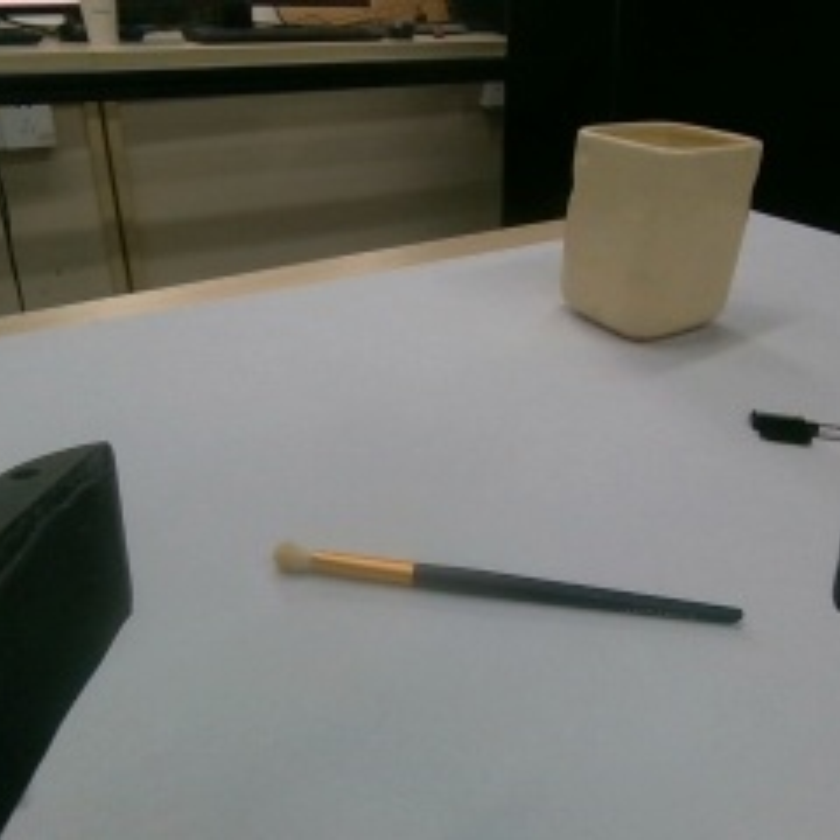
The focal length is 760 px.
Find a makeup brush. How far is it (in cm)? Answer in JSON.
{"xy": [341, 565], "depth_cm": 26.3}
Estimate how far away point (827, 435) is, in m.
0.357
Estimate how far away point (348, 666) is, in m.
0.230
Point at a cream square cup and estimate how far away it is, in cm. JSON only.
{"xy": [666, 173], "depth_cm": 39.5}
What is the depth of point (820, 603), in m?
0.258
